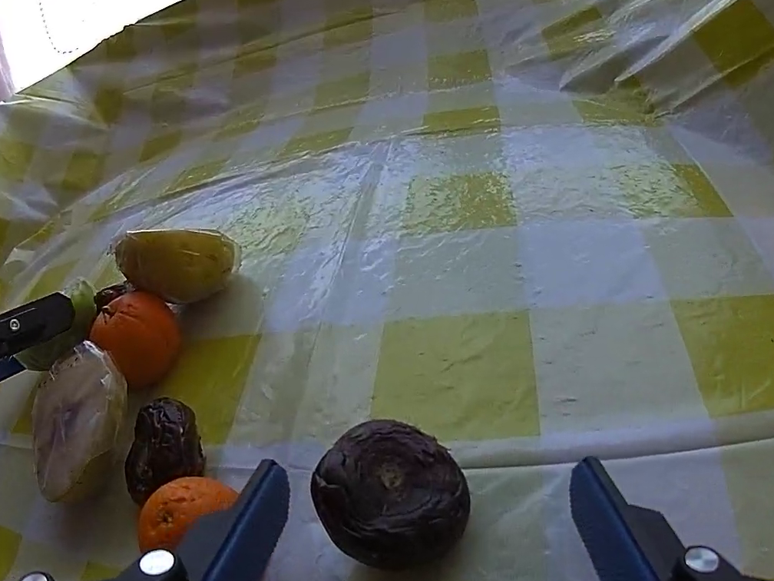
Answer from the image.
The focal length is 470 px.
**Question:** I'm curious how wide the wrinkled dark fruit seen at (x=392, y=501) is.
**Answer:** Around 4 centimeters

